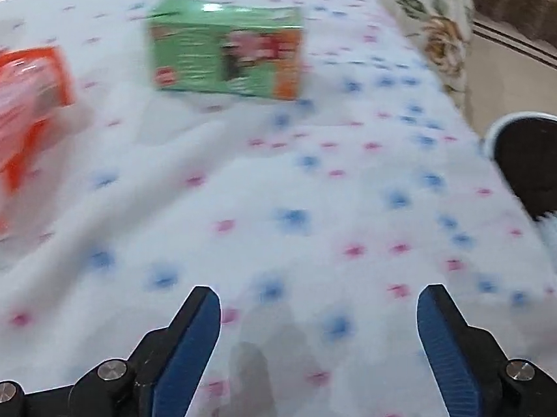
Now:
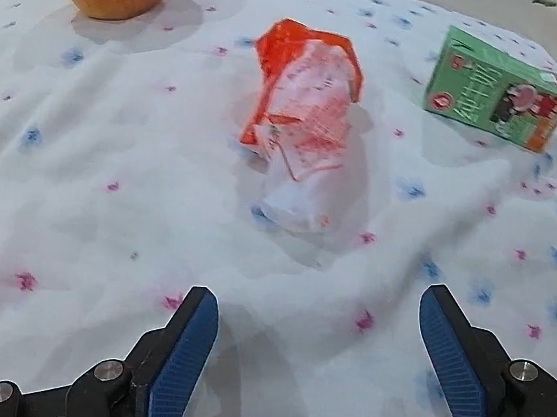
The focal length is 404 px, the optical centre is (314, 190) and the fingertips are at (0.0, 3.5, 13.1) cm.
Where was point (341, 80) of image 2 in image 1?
[17, 94]
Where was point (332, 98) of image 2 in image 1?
out of view
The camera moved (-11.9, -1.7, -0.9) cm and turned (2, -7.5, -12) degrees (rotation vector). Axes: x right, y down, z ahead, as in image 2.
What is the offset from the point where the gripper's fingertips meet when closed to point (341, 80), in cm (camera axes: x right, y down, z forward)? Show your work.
In image 1: (17, 94)
Lens distortion: too large to triangulate
Depth ≈ 17.5 cm
Right of the camera = (x - centre x) × depth / focal length = (341 - 314) × 17.5 / 404 = 1.2 cm
Down from the camera = (y - centre y) × depth / focal length = (80 - 190) × 17.5 / 404 = -4.8 cm
From the fingertips = (right, down, depth) - fingertips = (1.2, -4.8, 17.5) - (0.0, 3.5, 13.1) = (1.2, -8.3, 4.4) cm
Between the fingers? no
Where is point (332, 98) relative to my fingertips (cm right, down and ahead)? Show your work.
In image 1: out of view, so can't triangulate
Depth ≈ 15.6 cm
Right of the camera = (x - centre x) × depth / focal length = (332 - 314) × 15.6 / 404 = 0.7 cm
Down from the camera = (y - centre y) × depth / focal length = (98 - 190) × 15.6 / 404 = -3.6 cm
From the fingertips = (right, down, depth) - fingertips = (0.7, -3.6, 15.6) - (0.0, 3.5, 13.1) = (0.7, -7.1, 2.5) cm
Between the fingers? no
